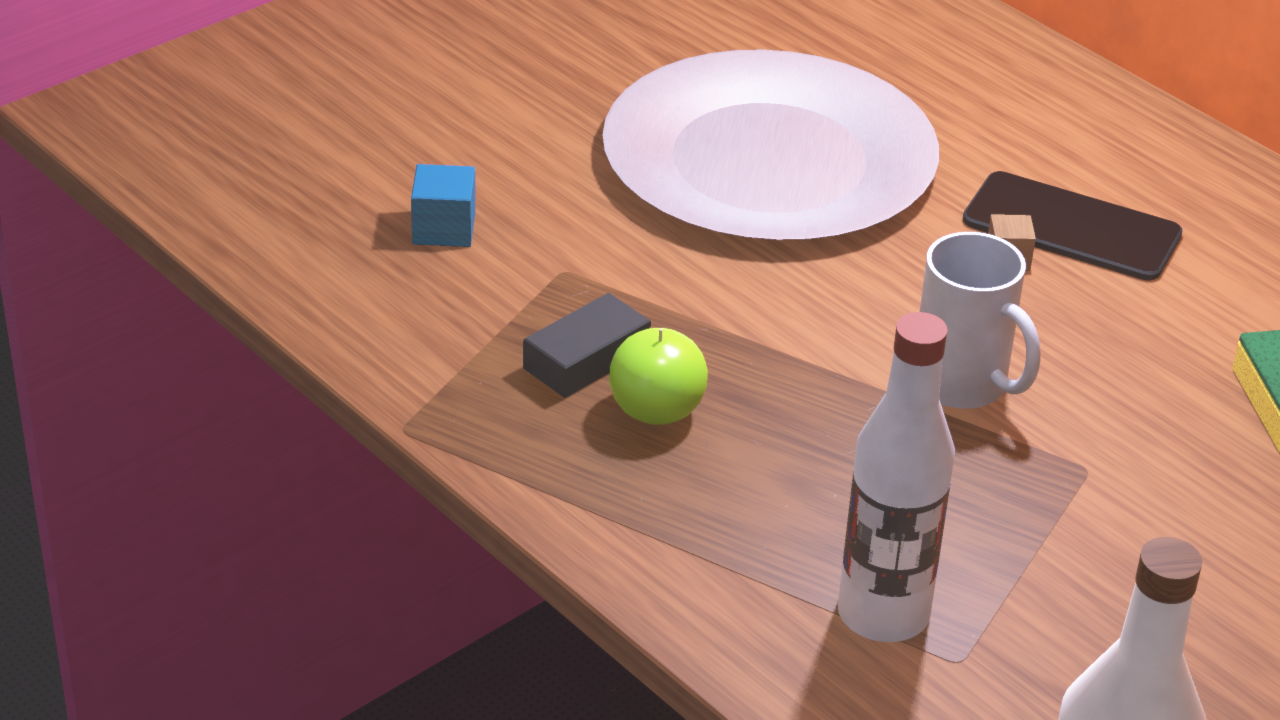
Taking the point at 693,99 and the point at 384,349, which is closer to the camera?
the point at 384,349

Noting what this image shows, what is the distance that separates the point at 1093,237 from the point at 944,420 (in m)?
0.47

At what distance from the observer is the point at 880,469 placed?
5.005ft

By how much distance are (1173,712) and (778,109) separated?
0.90 meters

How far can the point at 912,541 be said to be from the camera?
155.5 centimetres

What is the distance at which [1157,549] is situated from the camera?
1.24 metres

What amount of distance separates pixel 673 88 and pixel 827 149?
14.1cm

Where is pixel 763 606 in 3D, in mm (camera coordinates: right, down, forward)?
(80, 159, 1631)

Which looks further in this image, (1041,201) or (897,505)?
(1041,201)

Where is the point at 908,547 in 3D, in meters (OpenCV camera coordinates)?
(0.165, 0.115, 1.557)

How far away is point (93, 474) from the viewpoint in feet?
7.65

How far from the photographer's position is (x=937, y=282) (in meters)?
1.74

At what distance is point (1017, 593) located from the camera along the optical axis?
5.408 ft

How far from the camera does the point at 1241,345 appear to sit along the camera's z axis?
1.82 meters

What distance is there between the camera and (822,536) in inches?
66.27

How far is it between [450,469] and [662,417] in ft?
0.49

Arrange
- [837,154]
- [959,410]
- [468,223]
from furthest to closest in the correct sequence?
1. [837,154]
2. [468,223]
3. [959,410]
